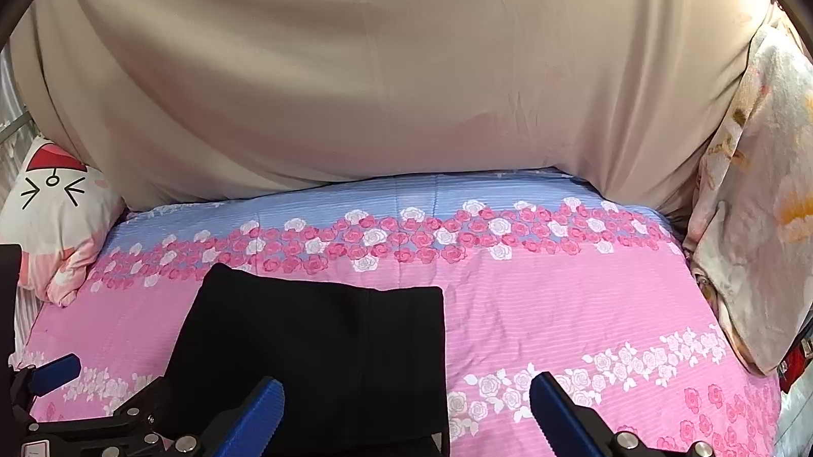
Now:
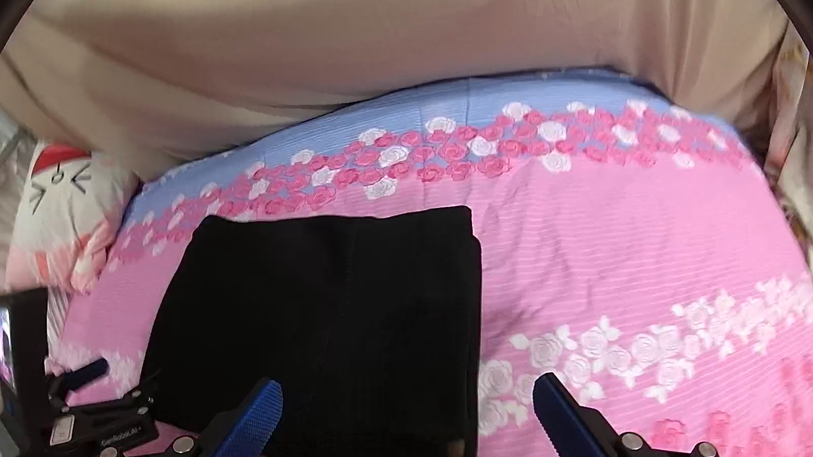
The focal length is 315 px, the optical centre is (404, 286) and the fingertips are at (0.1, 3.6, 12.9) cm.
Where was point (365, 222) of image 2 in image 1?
[370, 292]
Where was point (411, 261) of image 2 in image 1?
[405, 322]
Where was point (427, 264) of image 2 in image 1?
[416, 324]
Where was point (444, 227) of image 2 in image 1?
[427, 301]
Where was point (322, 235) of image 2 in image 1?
[332, 299]
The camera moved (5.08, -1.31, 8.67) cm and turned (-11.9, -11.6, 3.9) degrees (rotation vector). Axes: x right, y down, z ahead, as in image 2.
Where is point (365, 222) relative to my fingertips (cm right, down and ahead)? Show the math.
Same point in image 1: (370, 292)
Lens distortion: small
Corrected for the turn = (370, 292) rotated by (11.9, 11.6, -3.9) degrees = (432, 226)
Shift in x = 432 - 365 = 67 px
Pixels from centre = 432 - 404 = 28 px
Depth = (focal length * move right - pixels from centre * move ahead) / shift = (315 * 5.08 - 28 * 8.67) / 67 = (1600.2 - 242.76) / 67 = 1357.44 / 67 = 20.3 cm
Right of the camera = (x - centre x) * depth / focal length = (365 - 404) * 20.3 / 315 = -2.5 cm
Down from the camera = (y - centre y) * depth / focal length = (222 - 286) * 20.3 / 315 = -4.1 cm
Offset = (right, down, depth) - fingertips = (-2.5, -4.1, 20.3) - (0.1, 3.6, 12.9) = (-2.6, -7.7, 7.4) cm
Is that point where the fingertips would close? no
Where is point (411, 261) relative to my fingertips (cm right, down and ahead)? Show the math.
Same point in image 1: (405, 322)
Lens distortion: small
Corrected for the turn = (405, 322) rotated by (11.9, 11.6, -3.9) degrees = (470, 254)
Shift in x = 470 - 411 = 59 px
Pixels from centre = 470 - 404 = 66 px
Depth = (focal length * move right - pixels from centre * move ahead) / shift = (315 * 5.08 - 66 * 8.67) / 59 = (1600.2 - 572.22) / 59 = 1027.98 / 59 = 17.4 cm
Right of the camera = (x - centre x) * depth / focal length = (411 - 404) * 17.4 / 315 = 0.4 cm
Down from the camera = (y - centre y) * depth / focal length = (261 - 286) * 17.4 / 315 = -1.4 cm
Offset = (right, down, depth) - fingertips = (0.4, -1.4, 17.4) - (0.1, 3.6, 12.9) = (0.3, -5.0, 4.5) cm
Is that point where the fingertips would close? no
